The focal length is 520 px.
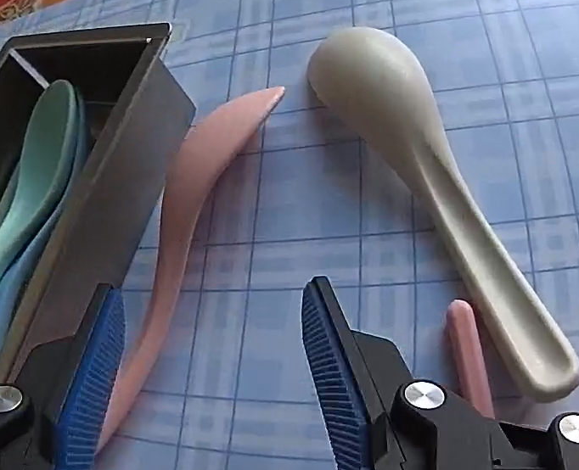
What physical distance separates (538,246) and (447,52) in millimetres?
79

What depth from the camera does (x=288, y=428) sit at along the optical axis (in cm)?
14.1

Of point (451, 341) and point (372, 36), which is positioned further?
point (372, 36)

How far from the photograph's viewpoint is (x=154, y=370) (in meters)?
0.159

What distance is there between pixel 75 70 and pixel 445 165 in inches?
5.83

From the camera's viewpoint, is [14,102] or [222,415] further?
[14,102]

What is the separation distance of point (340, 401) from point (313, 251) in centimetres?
7.4

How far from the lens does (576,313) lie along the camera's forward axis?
0.129 meters

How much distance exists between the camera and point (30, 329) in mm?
132

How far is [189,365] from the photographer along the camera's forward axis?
15.7 cm

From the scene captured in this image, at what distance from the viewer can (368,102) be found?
156mm

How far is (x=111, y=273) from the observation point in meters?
0.168

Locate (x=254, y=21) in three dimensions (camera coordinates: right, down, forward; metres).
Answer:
(-0.013, -0.091, 0.211)

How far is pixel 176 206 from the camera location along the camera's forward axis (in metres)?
0.155

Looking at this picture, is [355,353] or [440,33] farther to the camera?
[440,33]

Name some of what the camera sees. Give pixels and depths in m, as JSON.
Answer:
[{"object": "pink spoon", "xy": [183, 204], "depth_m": 0.155}, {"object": "white spoon", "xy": [438, 196], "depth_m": 0.148}]

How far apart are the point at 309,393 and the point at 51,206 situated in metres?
0.112

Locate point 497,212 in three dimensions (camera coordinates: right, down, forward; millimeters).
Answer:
(62, -5, 148)
